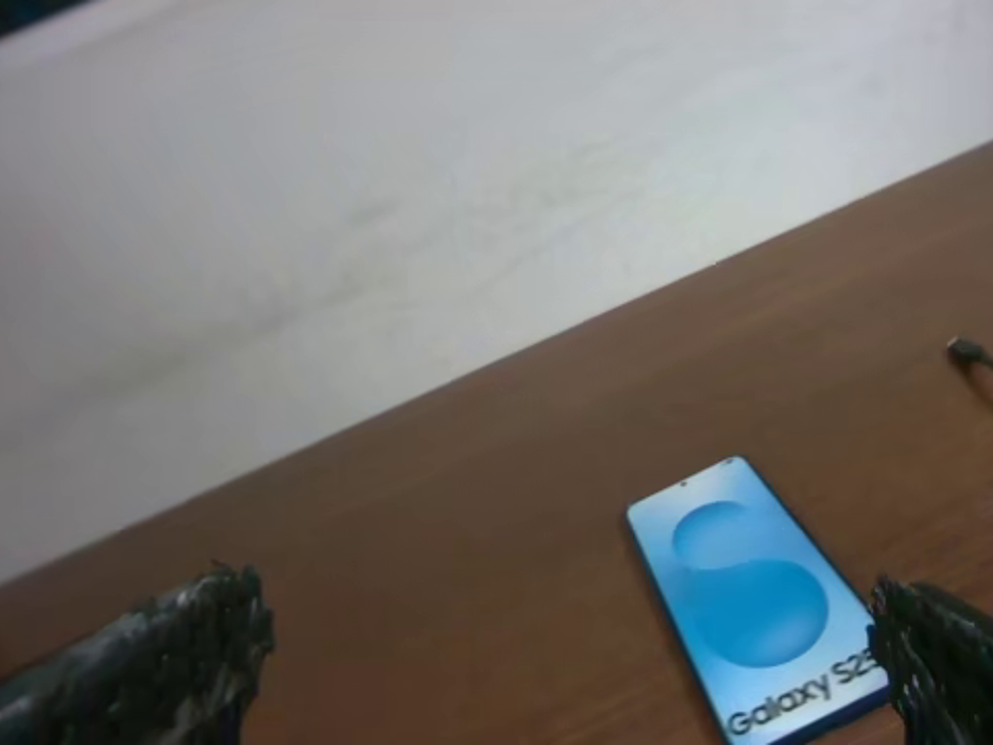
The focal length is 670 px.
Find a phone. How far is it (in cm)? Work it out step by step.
Position in the image: (770, 613)
Opposite edges: (680, 640), (832, 569)
Size in pixels = √((832 − 680)² + (640 − 569)²) = 168 px
True size ≈ 7.3 cm
Depth = focal length × true size / size in pixels = 670 × 7.3 / 168 = 29.1 cm
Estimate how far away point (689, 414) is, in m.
0.451
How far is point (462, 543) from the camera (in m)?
0.425
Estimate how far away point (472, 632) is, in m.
0.357
